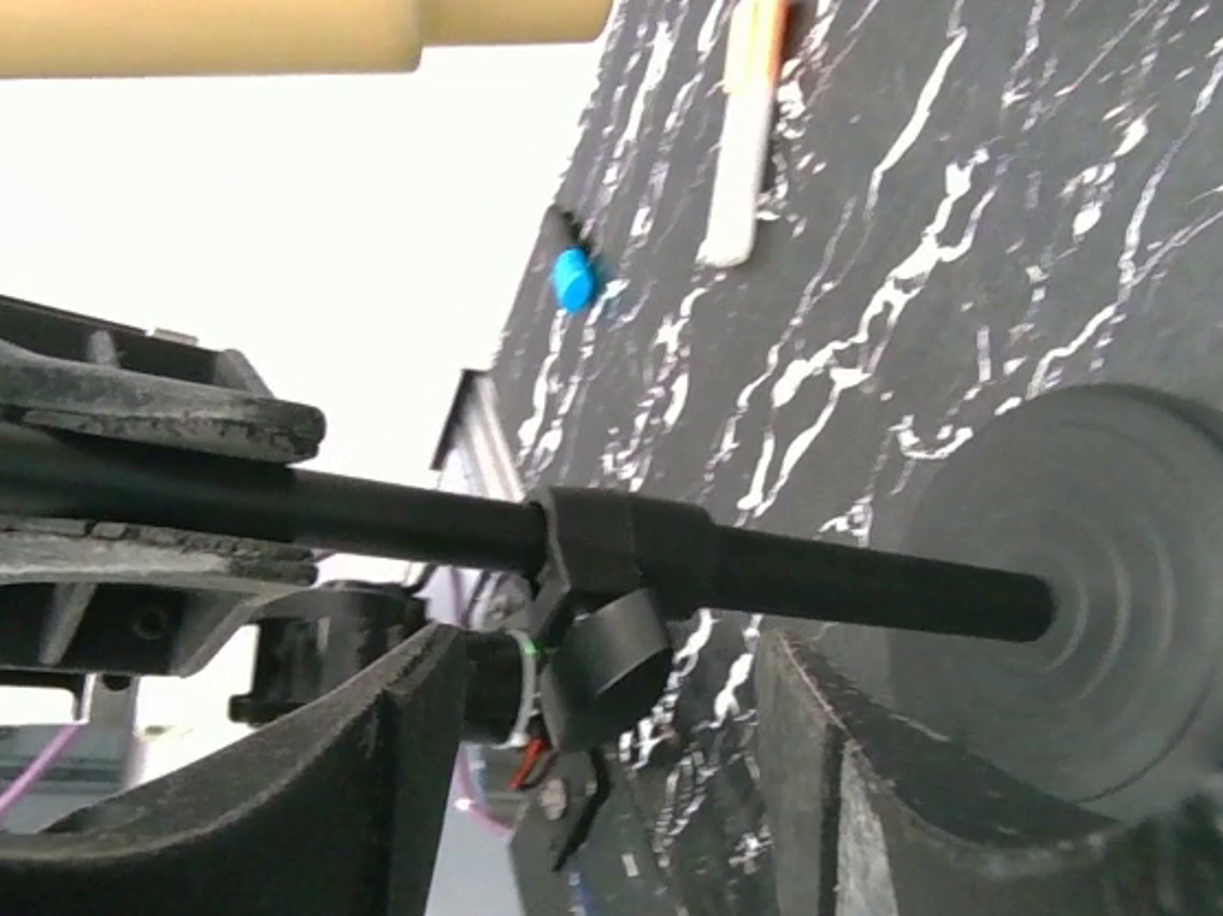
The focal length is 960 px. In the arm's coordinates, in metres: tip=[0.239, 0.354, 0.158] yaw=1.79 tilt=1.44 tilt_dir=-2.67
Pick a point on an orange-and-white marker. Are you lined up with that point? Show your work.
Orange-and-white marker: pixel (727, 238)
Where the gripper would land if it went straight down: (605, 645)
Error right in the picture ≈ -0.136 m (measured in the arm's xy plane; from this camera angle, the point appears right of the landing spot)
Error up in the picture ≈ 0.236 m
Picture right, in the arm's axes = (cos(yaw), sin(yaw)) = (cos(1.79), sin(1.79)) = (-0.217, 0.976)
Picture up, in the arm's axes = (-sin(yaw), cos(yaw)) = (-0.976, -0.217)
Move = error right × picture right + error up × picture up = -0.136 × (-0.217, 0.976) + 0.236 × (-0.976, -0.217) = (-0.201, -0.184) m
Goal = tip + move = (0.239, 0.354) + (-0.201, -0.184) = (0.038, 0.170) m
Distance to move = √((-0.201)² + (-0.184)²) = 0.273 m
Lined up (within 0.02 m)? 0.273 ≥ 0.02, so no
